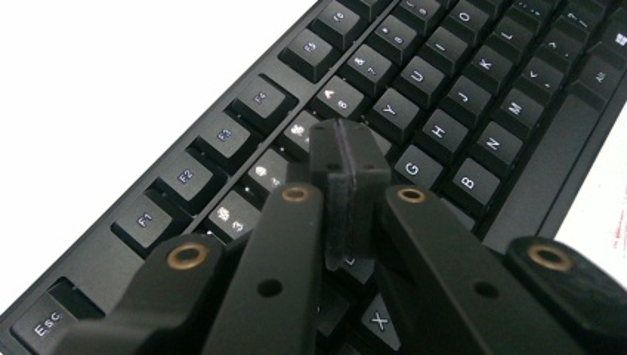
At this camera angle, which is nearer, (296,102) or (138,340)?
(138,340)

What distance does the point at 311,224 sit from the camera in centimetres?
6.8

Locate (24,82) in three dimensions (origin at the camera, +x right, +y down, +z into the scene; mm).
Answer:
(-122, -40, 135)

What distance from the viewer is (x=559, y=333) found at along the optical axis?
45 mm

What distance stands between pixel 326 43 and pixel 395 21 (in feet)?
0.103

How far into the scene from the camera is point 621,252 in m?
0.128

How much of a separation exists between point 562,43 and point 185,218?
16.4 cm

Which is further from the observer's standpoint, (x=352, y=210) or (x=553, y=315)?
(x=352, y=210)

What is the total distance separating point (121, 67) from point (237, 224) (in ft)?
0.313

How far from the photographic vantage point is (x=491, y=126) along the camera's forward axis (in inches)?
4.70

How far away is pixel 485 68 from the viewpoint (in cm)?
12.7

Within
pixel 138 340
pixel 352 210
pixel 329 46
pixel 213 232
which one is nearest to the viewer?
pixel 138 340

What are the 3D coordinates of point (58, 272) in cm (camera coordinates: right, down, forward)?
(-7.8, 3.0, 9.8)

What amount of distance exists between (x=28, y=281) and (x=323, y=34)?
141mm

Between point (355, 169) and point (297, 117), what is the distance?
0.139ft

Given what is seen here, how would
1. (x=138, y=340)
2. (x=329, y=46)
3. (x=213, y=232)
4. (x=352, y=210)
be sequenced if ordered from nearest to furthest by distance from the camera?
1. (x=138, y=340)
2. (x=352, y=210)
3. (x=213, y=232)
4. (x=329, y=46)

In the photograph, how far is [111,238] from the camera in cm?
10.2

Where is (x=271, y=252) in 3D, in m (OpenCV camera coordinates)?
(-0.008, 0.014, 0.060)

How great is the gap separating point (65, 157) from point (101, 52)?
0.168ft

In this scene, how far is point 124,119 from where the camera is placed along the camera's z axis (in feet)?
0.434

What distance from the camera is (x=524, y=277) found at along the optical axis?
0.059m

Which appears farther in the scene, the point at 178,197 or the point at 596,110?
the point at 596,110

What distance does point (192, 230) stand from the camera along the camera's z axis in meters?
0.103
